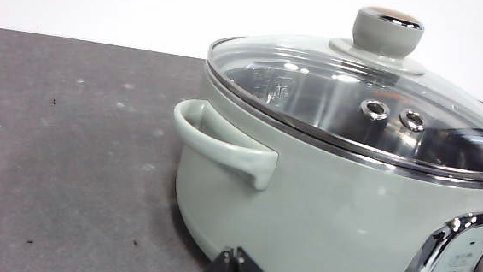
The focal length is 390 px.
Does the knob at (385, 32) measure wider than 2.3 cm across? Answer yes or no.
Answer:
yes
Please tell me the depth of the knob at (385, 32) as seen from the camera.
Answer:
25.6 cm
